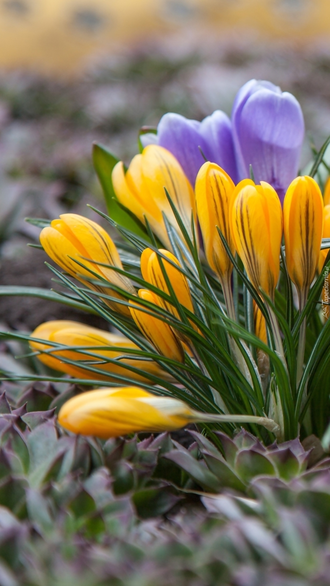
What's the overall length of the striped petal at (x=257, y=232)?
3.5 centimeters

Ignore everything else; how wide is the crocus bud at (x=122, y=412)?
1.3 centimeters

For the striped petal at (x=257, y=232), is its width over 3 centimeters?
no

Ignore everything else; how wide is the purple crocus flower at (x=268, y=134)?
2.4 centimeters

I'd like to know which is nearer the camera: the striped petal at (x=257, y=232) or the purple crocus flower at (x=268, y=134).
the striped petal

